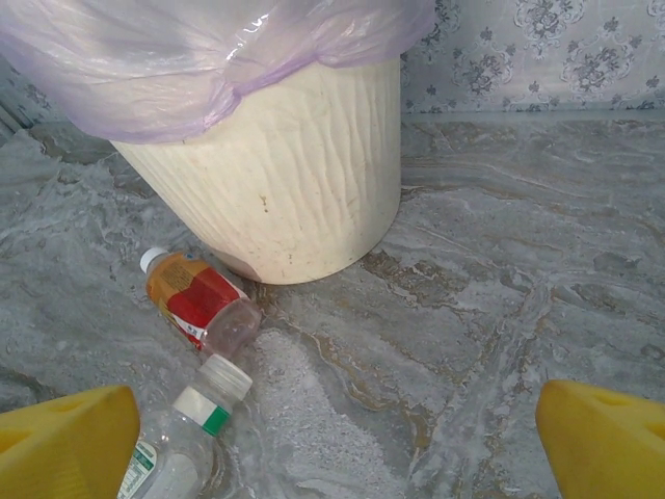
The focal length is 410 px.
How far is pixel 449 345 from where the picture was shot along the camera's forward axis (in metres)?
0.325

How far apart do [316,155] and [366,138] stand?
1.69 inches

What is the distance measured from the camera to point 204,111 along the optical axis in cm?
19.0

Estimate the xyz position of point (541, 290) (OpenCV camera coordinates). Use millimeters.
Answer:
(173, 34, 336)

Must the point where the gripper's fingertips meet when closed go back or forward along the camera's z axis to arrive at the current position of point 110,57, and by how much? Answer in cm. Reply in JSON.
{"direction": "forward", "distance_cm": 6.6}

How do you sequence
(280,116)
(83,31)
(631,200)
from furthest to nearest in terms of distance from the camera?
(631,200) → (280,116) → (83,31)

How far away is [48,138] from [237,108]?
607 millimetres

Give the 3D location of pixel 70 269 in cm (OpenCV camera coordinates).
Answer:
(-30.3, 2.3, 46.2)

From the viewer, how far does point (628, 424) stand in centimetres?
6.9

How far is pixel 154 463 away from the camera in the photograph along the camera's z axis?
258 mm

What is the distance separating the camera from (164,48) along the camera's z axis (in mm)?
158

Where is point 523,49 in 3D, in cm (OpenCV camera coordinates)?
(20.4, -21.6, 43.3)

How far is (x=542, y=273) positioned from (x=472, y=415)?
137mm

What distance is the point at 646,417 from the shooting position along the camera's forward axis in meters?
0.071

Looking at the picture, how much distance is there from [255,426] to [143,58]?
26.7cm

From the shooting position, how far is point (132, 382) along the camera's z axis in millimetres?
362

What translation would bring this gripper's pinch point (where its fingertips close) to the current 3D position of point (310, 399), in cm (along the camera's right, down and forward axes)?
(-2.0, 8.4, 22.9)

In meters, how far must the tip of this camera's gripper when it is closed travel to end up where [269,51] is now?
0.153

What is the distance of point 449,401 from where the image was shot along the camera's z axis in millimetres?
300

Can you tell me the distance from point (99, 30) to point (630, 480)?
20.2 cm

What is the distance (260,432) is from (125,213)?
33.2cm

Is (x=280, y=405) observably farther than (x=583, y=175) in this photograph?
No

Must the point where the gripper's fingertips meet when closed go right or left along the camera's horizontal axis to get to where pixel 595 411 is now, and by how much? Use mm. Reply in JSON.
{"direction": "right", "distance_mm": 48}

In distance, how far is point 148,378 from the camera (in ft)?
1.185

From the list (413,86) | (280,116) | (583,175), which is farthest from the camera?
(413,86)

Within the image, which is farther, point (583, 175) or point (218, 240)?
point (583, 175)
